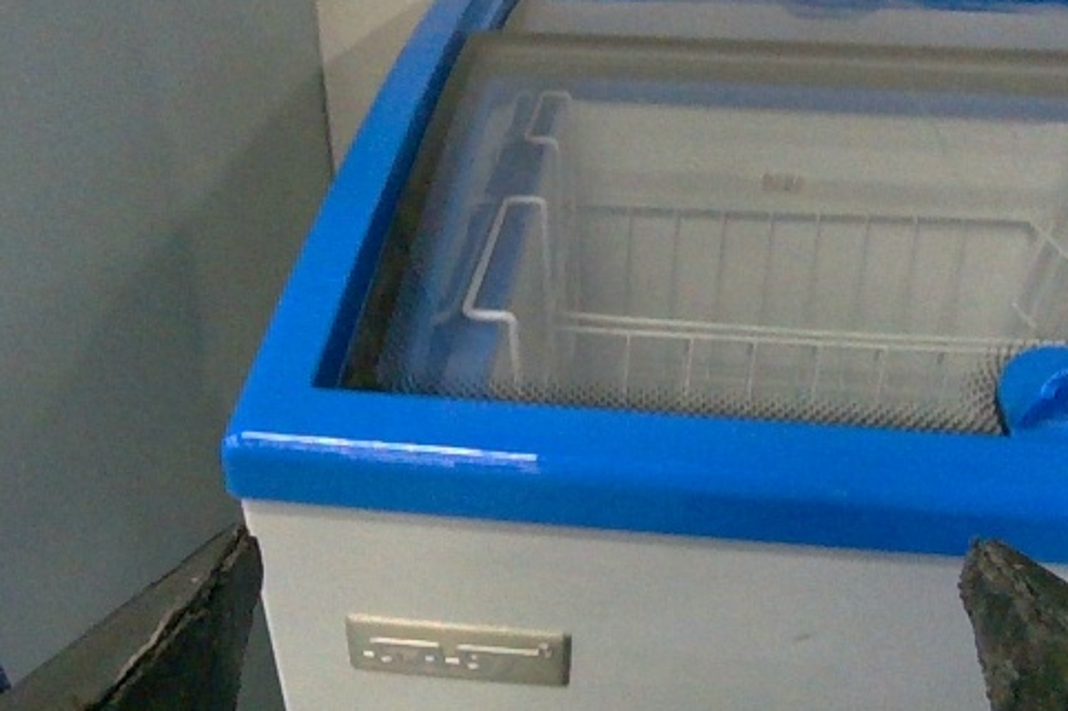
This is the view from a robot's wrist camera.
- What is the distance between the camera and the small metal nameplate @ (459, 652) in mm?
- Around 281 mm.
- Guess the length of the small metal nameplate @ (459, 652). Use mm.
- About 70 mm.
